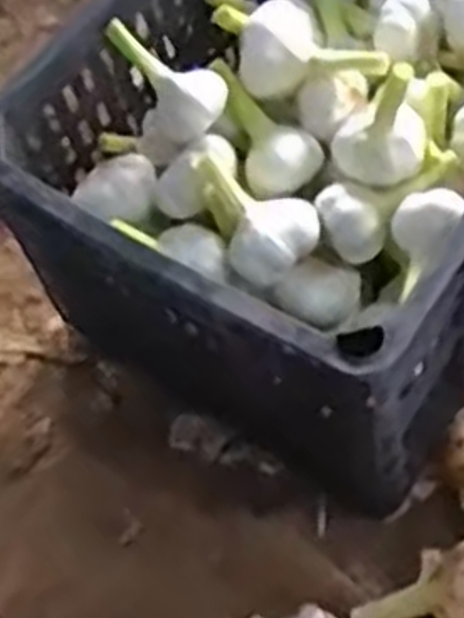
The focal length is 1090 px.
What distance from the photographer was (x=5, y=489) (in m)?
0.772

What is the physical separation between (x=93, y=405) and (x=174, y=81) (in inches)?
9.50

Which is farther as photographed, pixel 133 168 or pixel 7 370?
pixel 7 370

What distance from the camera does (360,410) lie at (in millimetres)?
727

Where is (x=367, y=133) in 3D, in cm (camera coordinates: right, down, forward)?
(8.5, -10.9, 67.4)

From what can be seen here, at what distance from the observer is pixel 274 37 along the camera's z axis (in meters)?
0.687

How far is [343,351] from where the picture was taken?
0.550 metres

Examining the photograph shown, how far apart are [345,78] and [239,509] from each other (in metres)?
0.299

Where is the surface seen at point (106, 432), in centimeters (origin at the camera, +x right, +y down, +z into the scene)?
(-8.6, 8.4, 77.3)

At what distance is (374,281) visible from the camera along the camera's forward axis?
0.683 m

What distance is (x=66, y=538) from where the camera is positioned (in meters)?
0.757

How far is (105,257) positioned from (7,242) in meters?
0.298

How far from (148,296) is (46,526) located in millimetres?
172

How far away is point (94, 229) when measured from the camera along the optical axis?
2.023ft

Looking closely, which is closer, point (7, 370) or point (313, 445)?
point (313, 445)

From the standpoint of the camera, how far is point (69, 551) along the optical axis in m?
0.756

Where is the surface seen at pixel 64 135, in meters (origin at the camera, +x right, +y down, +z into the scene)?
(-0.110, -0.114, 0.714)

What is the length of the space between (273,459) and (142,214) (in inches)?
7.37

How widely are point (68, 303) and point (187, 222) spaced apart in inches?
5.63

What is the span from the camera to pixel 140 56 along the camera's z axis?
70.4 cm
